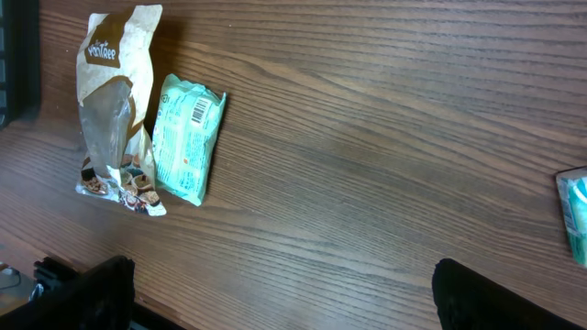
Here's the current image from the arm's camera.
(1) If someone blew on the tan PanTree snack bag at [115, 69] from the side facing the middle of the photo, which way would it drift in the image, left or right?
A: right B: left
Solution: B
(2) To get the green packet at [190, 105] out of the picture by the longest sideways route, do I slide it left or right?
A: left B: right
Solution: B
